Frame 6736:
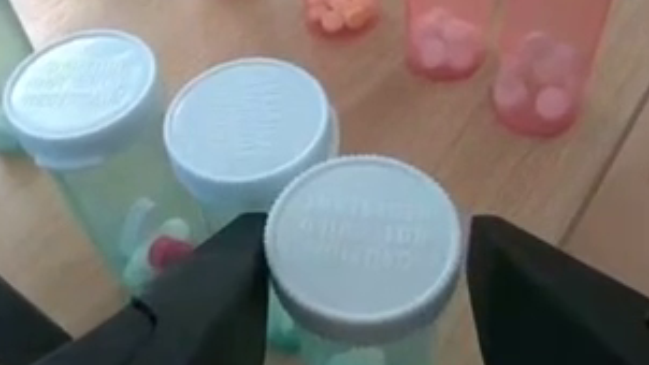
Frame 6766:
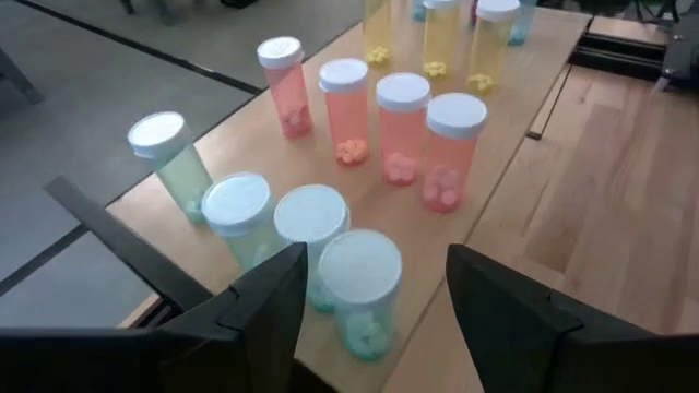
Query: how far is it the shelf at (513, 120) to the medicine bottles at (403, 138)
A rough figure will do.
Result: about 10 cm
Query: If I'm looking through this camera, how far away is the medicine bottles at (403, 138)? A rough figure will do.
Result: about 19 cm
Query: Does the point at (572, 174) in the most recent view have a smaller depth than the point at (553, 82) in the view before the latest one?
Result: no
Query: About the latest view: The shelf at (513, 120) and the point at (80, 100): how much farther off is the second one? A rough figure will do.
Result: about 195 cm
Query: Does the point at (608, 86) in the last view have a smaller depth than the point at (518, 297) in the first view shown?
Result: no
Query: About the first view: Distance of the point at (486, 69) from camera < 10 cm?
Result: no
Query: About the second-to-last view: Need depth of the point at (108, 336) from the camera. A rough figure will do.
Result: about 7 cm
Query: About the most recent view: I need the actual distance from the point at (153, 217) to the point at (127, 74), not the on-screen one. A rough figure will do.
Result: about 270 cm
